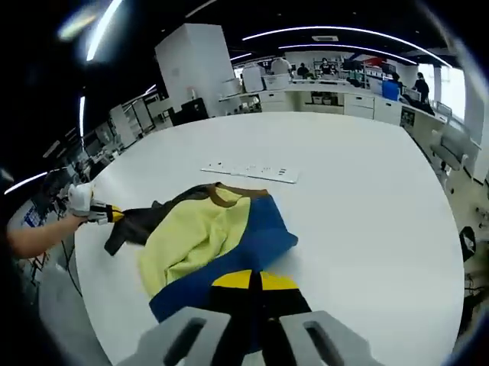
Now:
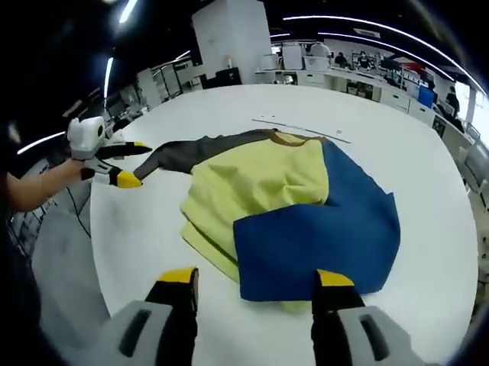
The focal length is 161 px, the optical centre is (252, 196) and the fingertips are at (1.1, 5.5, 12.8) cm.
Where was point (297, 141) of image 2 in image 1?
[233, 198]
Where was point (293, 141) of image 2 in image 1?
[229, 199]
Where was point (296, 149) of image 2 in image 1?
[227, 210]
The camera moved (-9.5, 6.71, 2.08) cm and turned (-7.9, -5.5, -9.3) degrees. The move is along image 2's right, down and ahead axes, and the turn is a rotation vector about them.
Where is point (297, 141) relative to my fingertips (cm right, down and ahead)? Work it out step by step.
Same point in image 1: (233, 198)
Lens distortion: small
Corrected for the turn = (233, 198) rotated by (7.9, 5.5, 9.3) degrees = (250, 174)
Parallax in x = 250 − 297 = -47 px
Pixels from centre = 250 − 252 = -2 px
Depth = (focal length × move right − pixels from centre × move ahead) ÷ parallax = (161 × (-9.5) − (-2) × 2.08) ÷ (-47) = (-1529.5 − (-4.16)) ÷ (-47) = -1525.34 ÷ (-47) = 32.5 cm
Right of the camera ≈ 9.8 cm
Down from the camera ≈ -12.0 cm
From the fingertips = (right, down, depth) − fingertips = (9.8, -12.0, 32.5) − (1.1, 5.5, 12.8) = (8.7, -17.5, 19.7) cm
Between the fingers? no
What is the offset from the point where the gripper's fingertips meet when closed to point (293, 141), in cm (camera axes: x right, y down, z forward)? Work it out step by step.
Same point in image 1: (229, 199)
Lens distortion: small
Corrected for the turn = (229, 199) rotated by (7.9, 5.5, 9.3) degrees = (246, 174)
Parallax in x = 246 − 293 = -47 px
Pixels from centre = 246 − 252 = -6 px
Depth = (focal length × move right − pixels from centre × move ahead) ÷ parallax = (161 × (-9.5) − (-6) × 2.08) ÷ (-47) = (-1529.5 − (-12.48)) ÷ (-47) = -1517.02 ÷ (-47) = 32.3 cm
Right of the camera ≈ 8.6 cm
Down from the camera ≈ -11.8 cm
From the fingertips = (right, down, depth) − fingertips = (8.6, -11.8, 32.3) − (1.1, 5.5, 12.8) = (7.5, -17.3, 19.5) cm
Between the fingers? no
